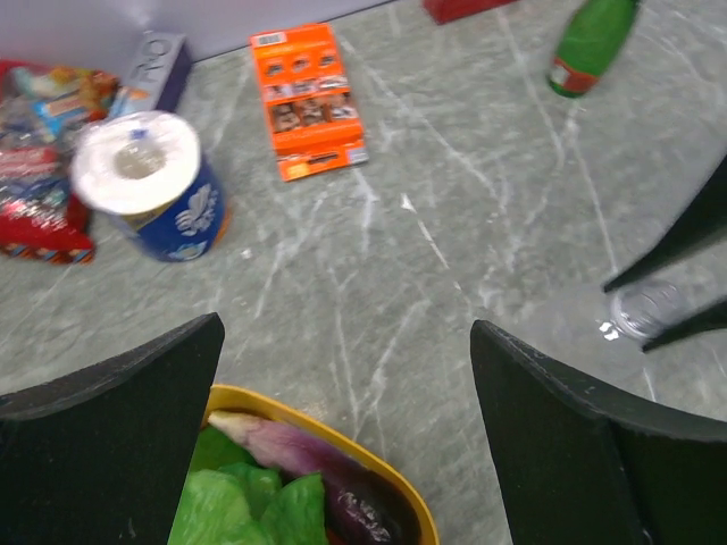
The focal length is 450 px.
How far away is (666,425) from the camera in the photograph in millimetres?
69

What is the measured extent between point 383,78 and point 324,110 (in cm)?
10.5

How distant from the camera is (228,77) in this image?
0.541m

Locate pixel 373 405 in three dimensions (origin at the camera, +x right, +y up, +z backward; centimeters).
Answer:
(1.0, -11.8, -40.2)

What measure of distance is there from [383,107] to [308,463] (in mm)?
407

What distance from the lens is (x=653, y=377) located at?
1.377 feet

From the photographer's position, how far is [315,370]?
41.3cm

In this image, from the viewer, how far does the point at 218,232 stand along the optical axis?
1.477ft

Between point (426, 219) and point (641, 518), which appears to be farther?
point (426, 219)

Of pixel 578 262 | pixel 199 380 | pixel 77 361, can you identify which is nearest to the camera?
pixel 199 380

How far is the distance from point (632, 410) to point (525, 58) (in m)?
0.600

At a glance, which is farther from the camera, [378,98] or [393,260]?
[378,98]

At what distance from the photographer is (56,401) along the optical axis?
0.076m

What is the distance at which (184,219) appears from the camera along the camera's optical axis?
0.388 meters

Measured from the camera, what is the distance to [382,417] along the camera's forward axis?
1.310 ft

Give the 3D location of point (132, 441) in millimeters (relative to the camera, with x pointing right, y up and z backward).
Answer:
(-48, -35, -92)

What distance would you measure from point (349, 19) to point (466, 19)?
157 mm

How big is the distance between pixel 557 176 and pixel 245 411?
41.3 cm

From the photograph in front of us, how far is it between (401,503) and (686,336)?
0.621ft

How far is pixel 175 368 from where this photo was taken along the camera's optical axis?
112 millimetres

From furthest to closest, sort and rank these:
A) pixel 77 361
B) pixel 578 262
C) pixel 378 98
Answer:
pixel 378 98
pixel 578 262
pixel 77 361

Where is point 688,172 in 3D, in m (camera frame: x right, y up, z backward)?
(0.380, 0.120, -0.511)

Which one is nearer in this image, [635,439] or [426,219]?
[635,439]
